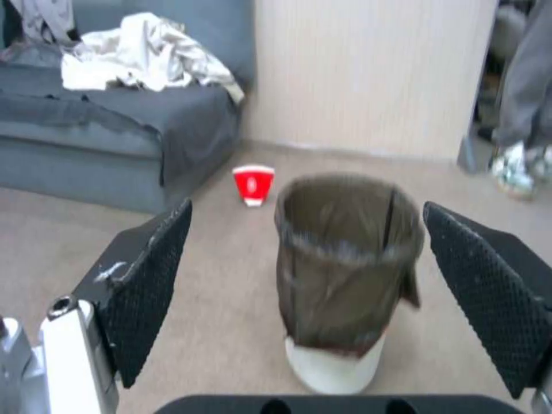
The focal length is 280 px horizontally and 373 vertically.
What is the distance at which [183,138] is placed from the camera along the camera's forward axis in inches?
36.19

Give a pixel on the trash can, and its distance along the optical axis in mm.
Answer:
(345, 276), 396 mm

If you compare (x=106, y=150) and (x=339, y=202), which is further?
(x=106, y=150)

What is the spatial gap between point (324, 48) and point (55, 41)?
1.378 m

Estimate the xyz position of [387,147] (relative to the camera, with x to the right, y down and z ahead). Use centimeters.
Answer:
(57.9, -24.0, 146.7)

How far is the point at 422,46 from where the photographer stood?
1290mm

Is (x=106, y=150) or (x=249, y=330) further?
(x=106, y=150)

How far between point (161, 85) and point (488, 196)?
137.2 centimetres

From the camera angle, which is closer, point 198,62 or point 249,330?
point 249,330

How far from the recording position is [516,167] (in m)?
1.193

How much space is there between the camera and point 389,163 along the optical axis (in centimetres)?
141.2

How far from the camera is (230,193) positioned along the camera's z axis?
3.616 feet

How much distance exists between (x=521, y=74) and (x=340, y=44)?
0.735 meters

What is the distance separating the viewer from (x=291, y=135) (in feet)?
5.025

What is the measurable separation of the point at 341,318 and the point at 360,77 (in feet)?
3.845

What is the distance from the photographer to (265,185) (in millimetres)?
1023

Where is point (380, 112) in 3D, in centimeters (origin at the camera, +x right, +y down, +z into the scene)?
(52.7, -36.3, 141.4)

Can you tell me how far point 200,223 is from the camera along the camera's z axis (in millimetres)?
924
